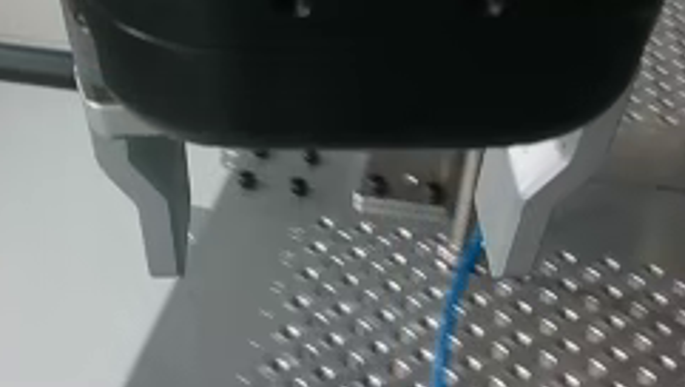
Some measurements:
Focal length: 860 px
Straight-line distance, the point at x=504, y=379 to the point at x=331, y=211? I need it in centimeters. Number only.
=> 13.3
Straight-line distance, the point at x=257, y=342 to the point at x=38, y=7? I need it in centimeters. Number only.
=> 173.3
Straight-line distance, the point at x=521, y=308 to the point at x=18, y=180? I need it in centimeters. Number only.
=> 29.4
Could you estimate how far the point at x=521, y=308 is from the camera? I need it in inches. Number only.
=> 16.2
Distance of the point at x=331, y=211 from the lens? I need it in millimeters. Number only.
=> 459
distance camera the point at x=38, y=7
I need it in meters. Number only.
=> 1.913
